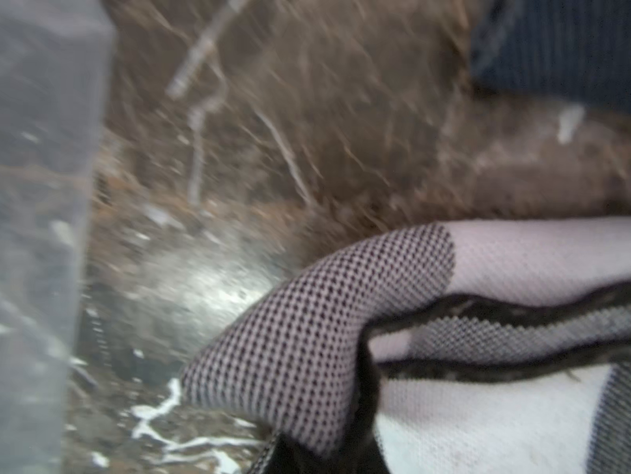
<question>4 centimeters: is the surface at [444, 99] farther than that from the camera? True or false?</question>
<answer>True</answer>
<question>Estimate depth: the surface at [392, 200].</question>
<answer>Approximately 9.8 centimeters</answer>
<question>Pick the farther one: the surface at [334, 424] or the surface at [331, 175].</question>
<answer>The surface at [331, 175]</answer>
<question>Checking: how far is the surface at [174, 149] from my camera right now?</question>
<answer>Approximately 9.7 centimeters</answer>
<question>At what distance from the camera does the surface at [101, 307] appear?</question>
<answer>Approximately 11.8 centimeters</answer>
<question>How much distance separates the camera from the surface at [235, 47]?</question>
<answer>Approximately 8.6 centimeters</answer>
